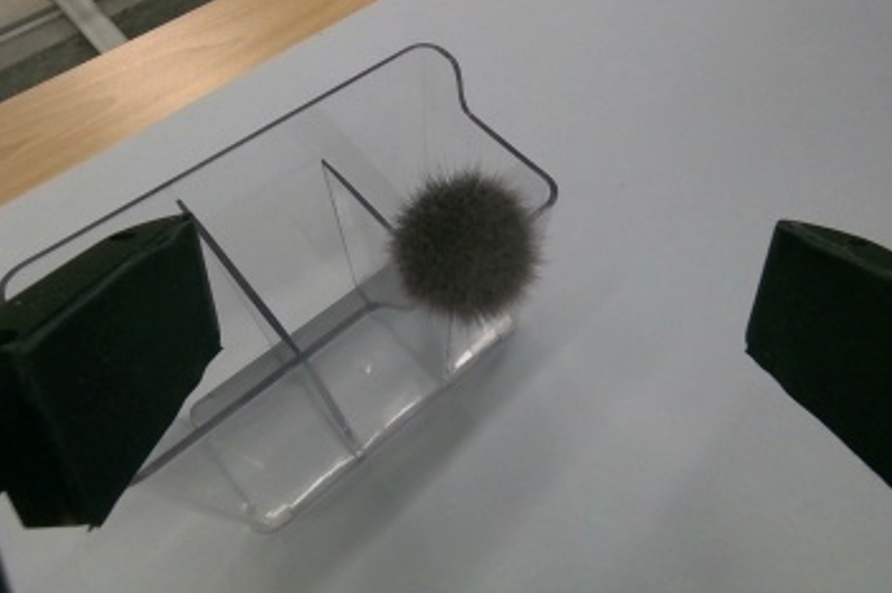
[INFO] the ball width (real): 26 millimetres.
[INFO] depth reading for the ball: 95 millimetres.
